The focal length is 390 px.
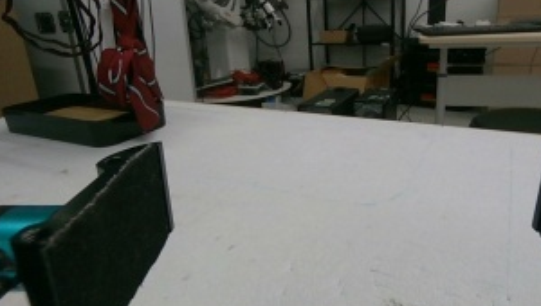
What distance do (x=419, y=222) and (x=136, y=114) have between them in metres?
0.327

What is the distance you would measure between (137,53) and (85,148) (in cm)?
11.7

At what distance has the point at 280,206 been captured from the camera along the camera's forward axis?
0.281m

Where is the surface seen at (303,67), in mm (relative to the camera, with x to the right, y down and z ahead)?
(304, -765, 3474)

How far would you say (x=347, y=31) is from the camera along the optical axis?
3047 millimetres

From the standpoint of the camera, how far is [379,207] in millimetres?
265

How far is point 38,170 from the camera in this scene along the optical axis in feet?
1.283

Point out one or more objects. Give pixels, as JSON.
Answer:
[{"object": "striped tie", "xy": [127, 62]}]

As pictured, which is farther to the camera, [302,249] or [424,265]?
[302,249]

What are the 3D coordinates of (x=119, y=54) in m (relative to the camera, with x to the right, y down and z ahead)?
(-0.159, -0.105, 0.431)

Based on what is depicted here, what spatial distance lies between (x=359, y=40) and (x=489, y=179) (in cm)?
285.0

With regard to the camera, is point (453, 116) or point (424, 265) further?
point (453, 116)

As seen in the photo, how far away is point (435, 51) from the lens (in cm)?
258.5

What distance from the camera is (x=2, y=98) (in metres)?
1.635

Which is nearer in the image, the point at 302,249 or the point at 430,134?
the point at 302,249

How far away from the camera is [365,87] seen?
8.299 feet

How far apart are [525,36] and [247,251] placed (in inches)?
51.32

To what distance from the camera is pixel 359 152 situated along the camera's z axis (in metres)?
0.365
